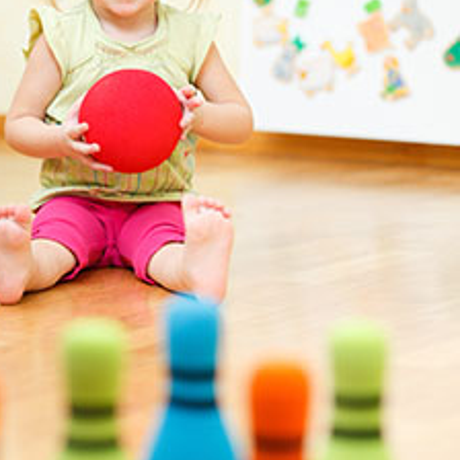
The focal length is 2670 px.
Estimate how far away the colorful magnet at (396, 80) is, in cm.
469.6
